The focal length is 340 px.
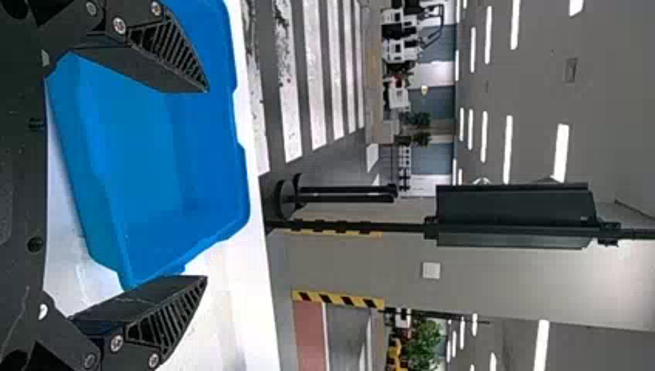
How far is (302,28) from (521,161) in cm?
399.0

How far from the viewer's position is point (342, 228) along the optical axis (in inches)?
72.52

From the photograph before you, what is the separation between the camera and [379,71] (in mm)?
7398

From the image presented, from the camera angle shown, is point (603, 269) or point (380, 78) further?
point (380, 78)

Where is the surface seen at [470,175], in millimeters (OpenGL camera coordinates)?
(3653, 227, -8553)

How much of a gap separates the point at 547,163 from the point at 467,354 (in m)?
5.28

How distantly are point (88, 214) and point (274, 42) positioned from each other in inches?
99.92

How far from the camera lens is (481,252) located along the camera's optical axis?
241.0 cm

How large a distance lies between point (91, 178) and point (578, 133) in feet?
14.16

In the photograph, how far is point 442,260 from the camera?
2.50 metres

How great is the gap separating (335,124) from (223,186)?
4.02 meters

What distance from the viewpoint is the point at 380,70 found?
7.47 metres

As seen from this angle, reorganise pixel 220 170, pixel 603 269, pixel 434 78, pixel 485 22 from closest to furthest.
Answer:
pixel 220 170
pixel 603 269
pixel 485 22
pixel 434 78

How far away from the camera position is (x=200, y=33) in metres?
0.46

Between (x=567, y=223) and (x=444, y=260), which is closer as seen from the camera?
(x=567, y=223)

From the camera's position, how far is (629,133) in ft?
8.75

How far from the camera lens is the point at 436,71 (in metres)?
10.14

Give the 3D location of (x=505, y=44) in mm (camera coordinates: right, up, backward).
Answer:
(3302, 2605, -6151)

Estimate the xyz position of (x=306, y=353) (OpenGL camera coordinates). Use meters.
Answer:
(-0.205, -1.635, -3.219)

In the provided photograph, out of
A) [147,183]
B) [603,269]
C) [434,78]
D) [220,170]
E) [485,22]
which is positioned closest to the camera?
[147,183]

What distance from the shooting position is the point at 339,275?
2745 millimetres

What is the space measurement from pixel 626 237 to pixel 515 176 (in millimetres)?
4373

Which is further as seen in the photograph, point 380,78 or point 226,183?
point 380,78
